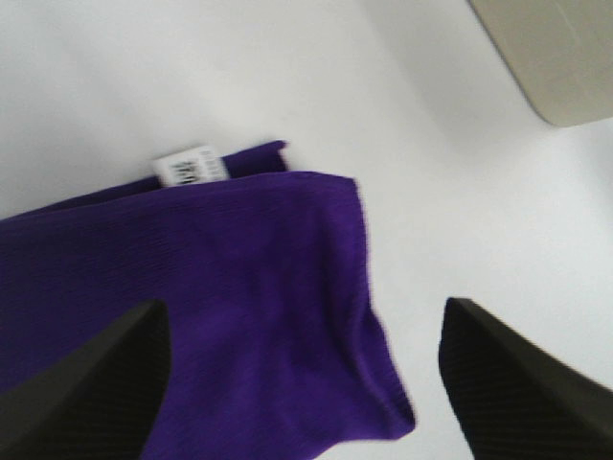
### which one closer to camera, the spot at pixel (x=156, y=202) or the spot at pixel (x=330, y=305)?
the spot at pixel (x=156, y=202)

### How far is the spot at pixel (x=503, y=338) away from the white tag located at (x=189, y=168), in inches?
5.9 inches

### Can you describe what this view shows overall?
A folded piece of purple fabric with a small tag lies on a pale surface. Part of a beige object shows in the top right corner. Two dark gripper fingers reach in from the bottom of the view.

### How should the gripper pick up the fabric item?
Pinch a raised fold gently and lift slowly so it doesn't slip.

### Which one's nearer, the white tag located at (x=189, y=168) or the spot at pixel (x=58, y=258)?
the spot at pixel (x=58, y=258)

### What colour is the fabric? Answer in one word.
Purple

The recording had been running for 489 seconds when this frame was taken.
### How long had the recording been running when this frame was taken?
489 seconds

